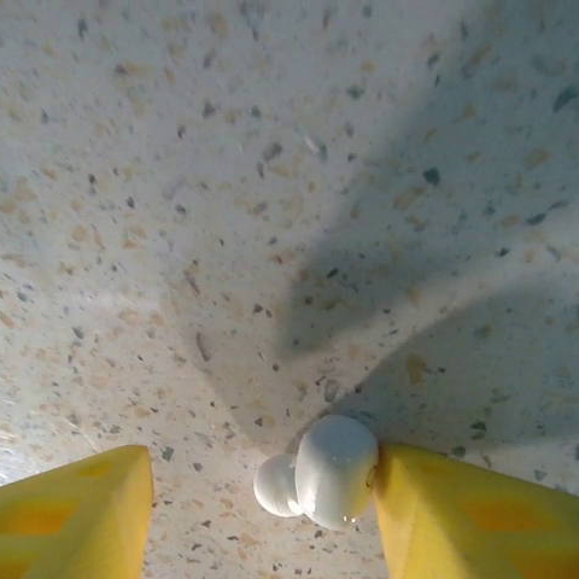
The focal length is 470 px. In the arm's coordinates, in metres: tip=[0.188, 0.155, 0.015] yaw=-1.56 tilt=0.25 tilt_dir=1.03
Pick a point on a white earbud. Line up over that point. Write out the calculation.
White earbud: pixel (323, 483)
Going straight down, the gripper lands at: (269, 447)
Gap right in the image ≈ 0.012 m
Gap up in the image ≈ 0.002 m
Image right, in the arm's axes = (cos(yaw), sin(yaw)) = (cos(-1.56), sin(-1.56)) = (0.011, -1.000)
Image up, in the arm's axes = (-sin(yaw), cos(yaw)) = (1.000, 0.011)
Move = gap right × image right + gap up × image up = 0.012 × (0.011, -1.000) + 0.002 × (1.000, 0.011) = (0.002, -0.012) m
Target = tip + move = (0.188, 0.155) + (0.002, -0.012) = (0.190, 0.143) m
Distance to move = √(0.002² + (-0.012)²) = 0.012 m
Lined up before the move (within 0.02 m)? 0.012 < 0.02, so yes
